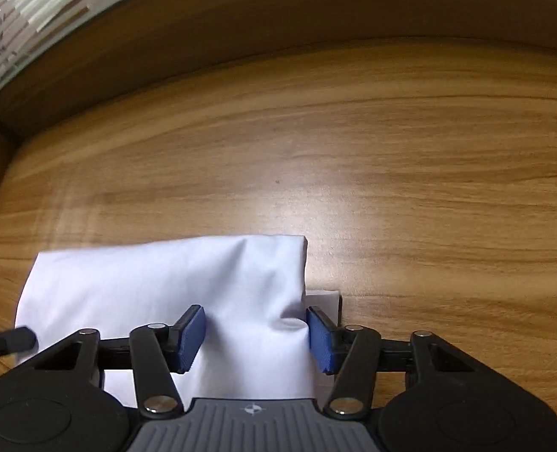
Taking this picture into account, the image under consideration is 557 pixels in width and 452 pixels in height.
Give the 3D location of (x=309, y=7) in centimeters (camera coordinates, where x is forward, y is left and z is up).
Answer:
(26.3, -3.6, 21.9)

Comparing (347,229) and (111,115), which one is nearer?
(347,229)

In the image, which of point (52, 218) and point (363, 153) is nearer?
point (363, 153)

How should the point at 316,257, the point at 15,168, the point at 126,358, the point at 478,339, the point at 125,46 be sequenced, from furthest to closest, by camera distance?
the point at 15,168, the point at 125,46, the point at 316,257, the point at 478,339, the point at 126,358

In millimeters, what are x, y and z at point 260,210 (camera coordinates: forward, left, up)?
(239, 14, 12)

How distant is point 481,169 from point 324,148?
124 mm

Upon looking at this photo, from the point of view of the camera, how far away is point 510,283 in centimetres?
15.9

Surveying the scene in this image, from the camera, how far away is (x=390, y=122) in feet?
0.771

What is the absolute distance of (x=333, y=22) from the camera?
0.914 feet

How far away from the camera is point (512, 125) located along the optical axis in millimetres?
199

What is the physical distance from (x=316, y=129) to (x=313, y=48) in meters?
0.124

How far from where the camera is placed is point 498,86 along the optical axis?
21.7 centimetres

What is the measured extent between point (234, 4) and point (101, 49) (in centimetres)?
18.6

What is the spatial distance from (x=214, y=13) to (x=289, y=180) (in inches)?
8.18

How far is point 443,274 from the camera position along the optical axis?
0.177 meters

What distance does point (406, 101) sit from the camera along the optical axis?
0.784 feet

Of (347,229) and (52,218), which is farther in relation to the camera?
(52,218)

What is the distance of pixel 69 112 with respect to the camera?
43.0 centimetres

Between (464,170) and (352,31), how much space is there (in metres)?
0.195

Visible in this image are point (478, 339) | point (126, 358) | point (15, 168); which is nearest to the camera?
point (126, 358)

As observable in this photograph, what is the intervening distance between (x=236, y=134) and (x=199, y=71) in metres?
0.141

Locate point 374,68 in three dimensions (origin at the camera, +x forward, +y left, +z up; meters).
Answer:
(0.267, -0.093, 0.150)

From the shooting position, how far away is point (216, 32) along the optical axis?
302 mm
